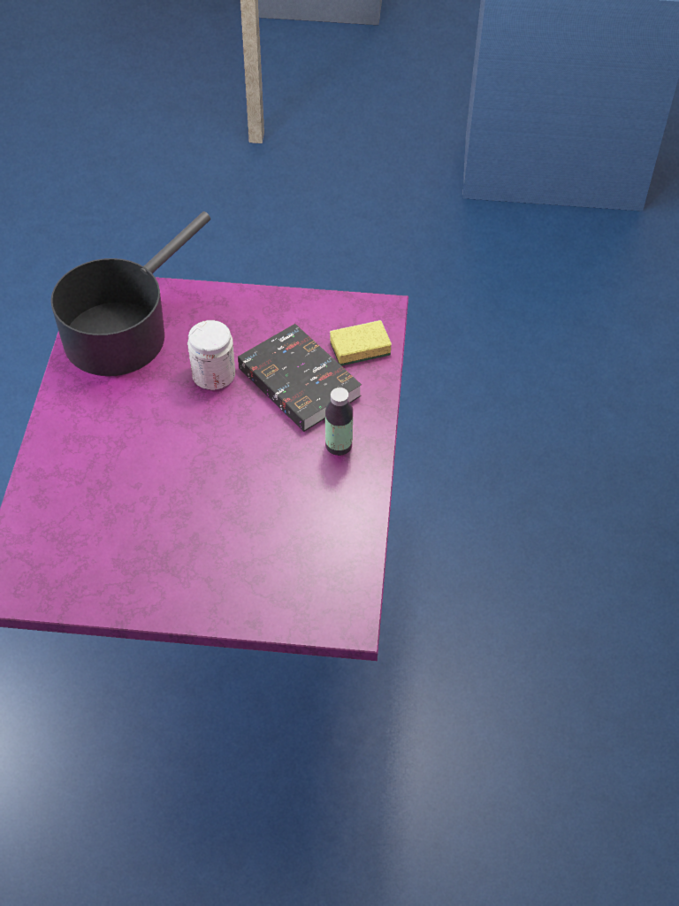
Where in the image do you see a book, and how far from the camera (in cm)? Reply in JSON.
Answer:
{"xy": [297, 375], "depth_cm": 222.5}

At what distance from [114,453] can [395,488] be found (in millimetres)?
996

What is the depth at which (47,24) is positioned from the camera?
4.198m

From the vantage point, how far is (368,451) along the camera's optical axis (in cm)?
215.9

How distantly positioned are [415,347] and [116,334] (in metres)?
1.260

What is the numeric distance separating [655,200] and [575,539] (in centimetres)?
129.3

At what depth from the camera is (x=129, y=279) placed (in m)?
2.324

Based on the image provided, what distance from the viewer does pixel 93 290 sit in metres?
2.339

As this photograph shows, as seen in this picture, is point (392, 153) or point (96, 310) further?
point (392, 153)

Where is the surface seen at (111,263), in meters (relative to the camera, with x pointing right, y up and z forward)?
(-0.433, 0.361, 2.299)

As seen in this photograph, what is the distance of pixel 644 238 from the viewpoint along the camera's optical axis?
355.3 cm

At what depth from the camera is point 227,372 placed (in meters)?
2.221

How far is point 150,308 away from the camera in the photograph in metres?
2.353

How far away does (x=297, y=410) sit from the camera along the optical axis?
7.134 ft

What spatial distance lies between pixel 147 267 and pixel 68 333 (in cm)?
20.2

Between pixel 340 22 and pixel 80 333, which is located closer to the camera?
pixel 80 333

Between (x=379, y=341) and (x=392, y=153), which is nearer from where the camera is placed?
(x=379, y=341)

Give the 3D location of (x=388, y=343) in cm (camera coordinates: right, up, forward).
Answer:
(9.3, 20.6, 227.8)

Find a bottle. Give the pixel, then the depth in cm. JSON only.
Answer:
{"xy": [339, 423], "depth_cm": 208.2}
